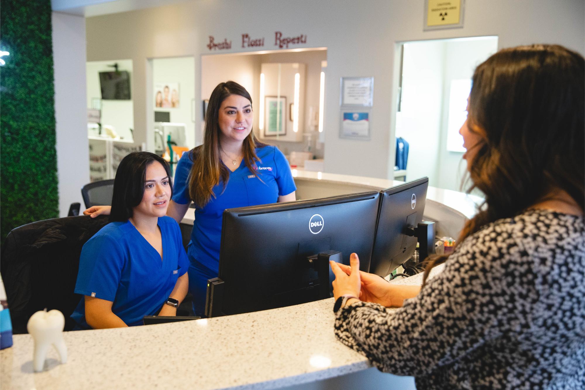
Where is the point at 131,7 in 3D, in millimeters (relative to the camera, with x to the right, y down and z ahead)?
(-1600, -1866, 4801)

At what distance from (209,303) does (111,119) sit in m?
10.1

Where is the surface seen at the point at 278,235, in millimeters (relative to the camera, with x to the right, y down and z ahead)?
(-37, 105, 1245)

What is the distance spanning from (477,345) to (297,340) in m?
0.39

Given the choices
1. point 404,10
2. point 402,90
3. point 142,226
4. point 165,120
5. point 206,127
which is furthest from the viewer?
point 165,120

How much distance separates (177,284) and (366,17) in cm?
433

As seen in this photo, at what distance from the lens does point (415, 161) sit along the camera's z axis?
7.82m

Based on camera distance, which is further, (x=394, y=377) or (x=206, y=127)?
(x=206, y=127)

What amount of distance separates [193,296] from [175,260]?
31 centimetres

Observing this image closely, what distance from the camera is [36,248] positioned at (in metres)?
1.66

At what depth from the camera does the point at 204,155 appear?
2074 mm

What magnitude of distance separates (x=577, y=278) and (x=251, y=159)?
5.19 ft

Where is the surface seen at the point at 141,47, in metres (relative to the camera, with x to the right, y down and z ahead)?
(-2.42, -2.35, 7.72)

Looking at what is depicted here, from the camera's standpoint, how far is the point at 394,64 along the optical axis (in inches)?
203

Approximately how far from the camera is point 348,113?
5582 millimetres

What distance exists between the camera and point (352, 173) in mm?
5664

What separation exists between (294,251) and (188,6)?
6.58 meters

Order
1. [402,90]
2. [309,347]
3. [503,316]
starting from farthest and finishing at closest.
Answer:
[402,90]
[309,347]
[503,316]

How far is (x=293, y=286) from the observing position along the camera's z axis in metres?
1.32

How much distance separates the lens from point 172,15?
7254 mm

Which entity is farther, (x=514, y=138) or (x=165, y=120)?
(x=165, y=120)

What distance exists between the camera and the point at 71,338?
3.33ft

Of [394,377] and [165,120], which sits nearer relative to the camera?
[394,377]
